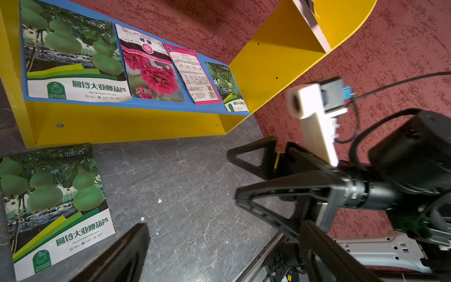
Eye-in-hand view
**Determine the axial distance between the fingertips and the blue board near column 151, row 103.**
23 cm

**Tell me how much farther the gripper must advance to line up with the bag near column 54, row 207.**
12 cm

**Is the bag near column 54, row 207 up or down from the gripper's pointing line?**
down

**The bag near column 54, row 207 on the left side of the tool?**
yes

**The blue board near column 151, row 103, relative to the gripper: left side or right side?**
left

